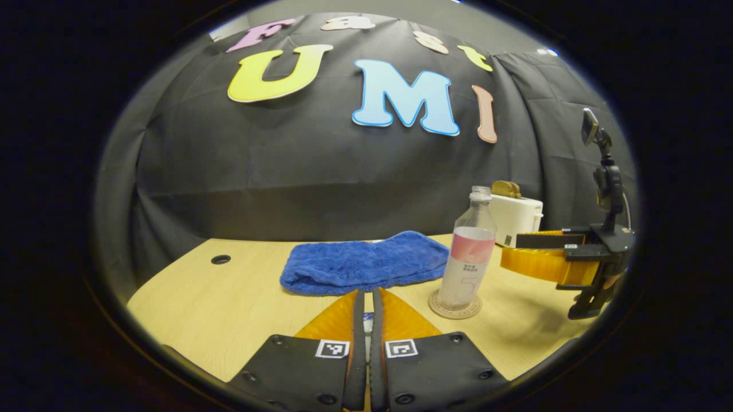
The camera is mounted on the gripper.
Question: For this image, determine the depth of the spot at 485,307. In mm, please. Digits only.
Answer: 223

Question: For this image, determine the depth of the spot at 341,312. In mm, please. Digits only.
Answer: 102

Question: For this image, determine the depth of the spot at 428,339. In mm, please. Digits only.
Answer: 64

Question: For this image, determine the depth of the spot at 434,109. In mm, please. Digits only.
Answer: 519

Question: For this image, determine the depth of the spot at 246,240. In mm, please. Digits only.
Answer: 494

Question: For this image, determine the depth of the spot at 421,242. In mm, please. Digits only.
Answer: 437

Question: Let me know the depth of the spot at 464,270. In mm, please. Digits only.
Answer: 210

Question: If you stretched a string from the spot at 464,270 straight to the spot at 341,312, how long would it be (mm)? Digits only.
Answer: 184

